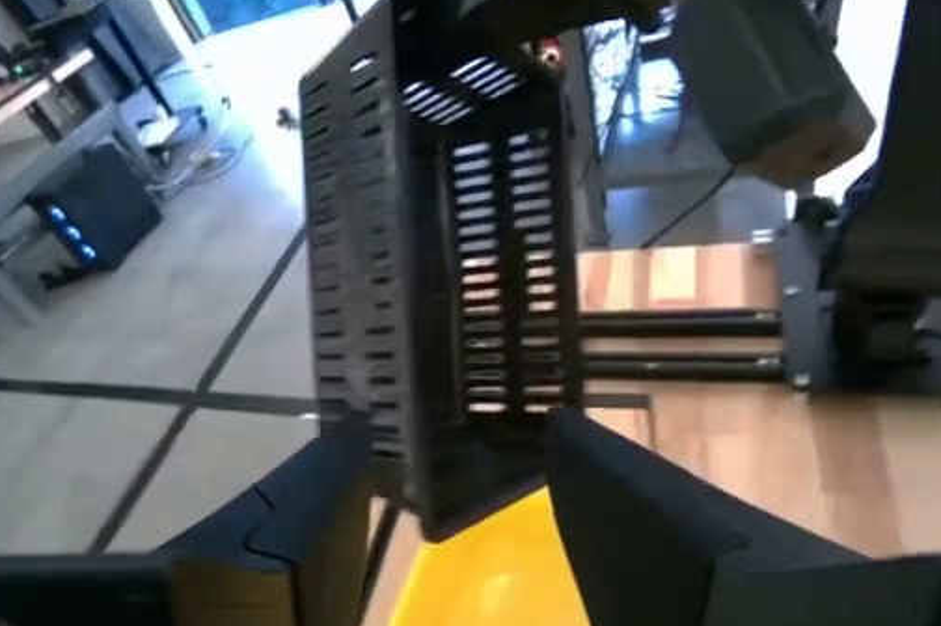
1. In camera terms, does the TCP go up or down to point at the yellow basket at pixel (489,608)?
down
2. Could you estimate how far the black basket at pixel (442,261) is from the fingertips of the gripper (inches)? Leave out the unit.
6.1
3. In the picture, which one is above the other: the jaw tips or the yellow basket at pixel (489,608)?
The jaw tips.
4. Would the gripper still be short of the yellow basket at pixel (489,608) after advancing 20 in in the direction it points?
No.
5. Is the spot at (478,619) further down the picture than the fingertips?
Yes.
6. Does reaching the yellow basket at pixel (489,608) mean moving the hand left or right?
right
